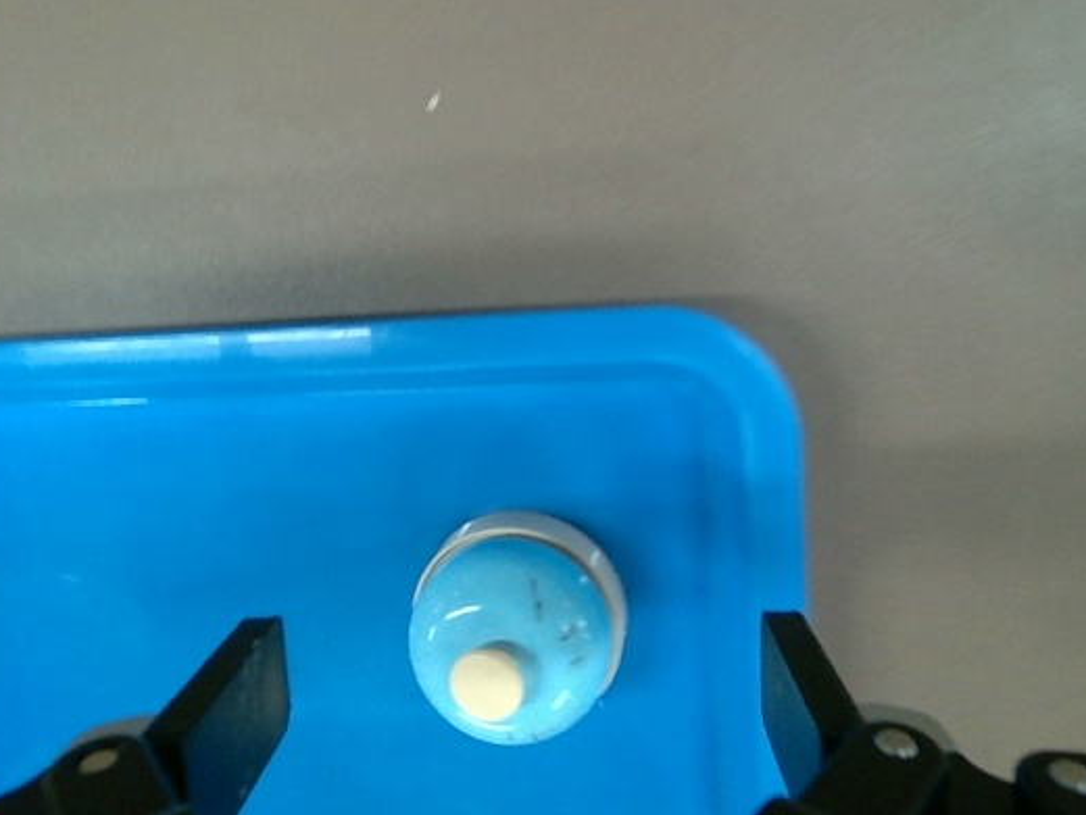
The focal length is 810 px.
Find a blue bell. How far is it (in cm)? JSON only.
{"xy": [520, 624], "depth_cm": 21.4}
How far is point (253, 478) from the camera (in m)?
0.260
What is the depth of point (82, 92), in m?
0.254
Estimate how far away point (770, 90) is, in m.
0.223
